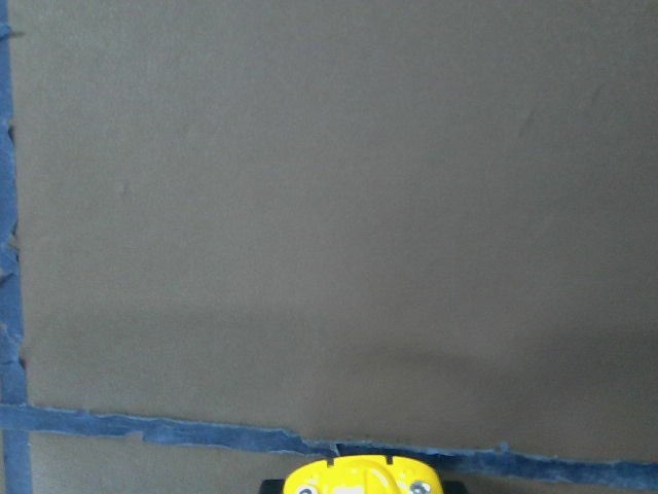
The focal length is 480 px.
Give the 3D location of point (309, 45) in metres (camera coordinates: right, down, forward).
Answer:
(-0.006, -0.061, 0.144)

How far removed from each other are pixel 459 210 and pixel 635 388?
79mm

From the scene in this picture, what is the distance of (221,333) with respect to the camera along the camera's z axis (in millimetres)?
158

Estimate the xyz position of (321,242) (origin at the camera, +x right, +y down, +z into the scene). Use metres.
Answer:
(-0.003, -0.002, 0.152)

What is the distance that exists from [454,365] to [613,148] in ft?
0.266

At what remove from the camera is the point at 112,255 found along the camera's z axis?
15.8 cm

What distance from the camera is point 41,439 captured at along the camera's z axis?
169mm

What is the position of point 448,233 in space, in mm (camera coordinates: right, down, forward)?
(37, -5, 148)

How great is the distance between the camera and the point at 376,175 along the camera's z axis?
147mm

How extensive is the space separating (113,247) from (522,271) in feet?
0.431

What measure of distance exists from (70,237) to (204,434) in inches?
3.15

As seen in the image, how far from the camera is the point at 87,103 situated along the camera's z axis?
0.498 ft

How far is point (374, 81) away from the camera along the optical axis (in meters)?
0.144

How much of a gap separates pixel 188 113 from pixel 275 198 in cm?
3.8

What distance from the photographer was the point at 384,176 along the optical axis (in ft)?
0.483

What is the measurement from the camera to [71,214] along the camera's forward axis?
0.516 feet

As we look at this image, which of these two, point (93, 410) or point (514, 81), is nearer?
point (514, 81)

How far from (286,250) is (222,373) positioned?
0.047 metres

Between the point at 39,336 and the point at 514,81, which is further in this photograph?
the point at 39,336

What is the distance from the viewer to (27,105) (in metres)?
0.153

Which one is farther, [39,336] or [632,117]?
[39,336]
